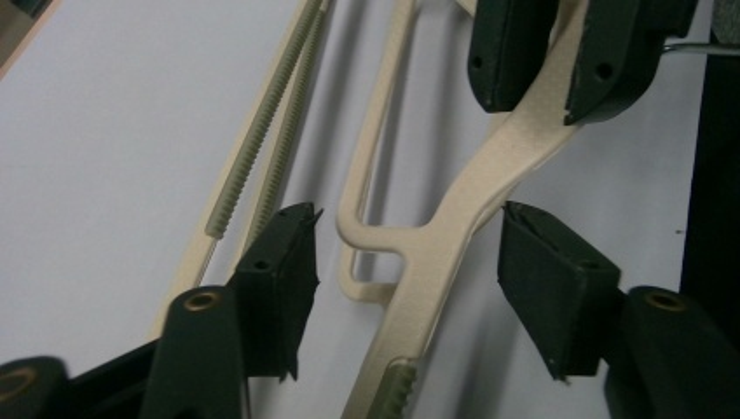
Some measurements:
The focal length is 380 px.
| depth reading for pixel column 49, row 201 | 9.4 inches |
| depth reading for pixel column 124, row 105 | 9.8 inches |
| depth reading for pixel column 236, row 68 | 8.8 inches |
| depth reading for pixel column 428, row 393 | 4.8 inches |
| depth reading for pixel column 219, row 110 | 8.4 inches |
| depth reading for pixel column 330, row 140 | 6.9 inches |
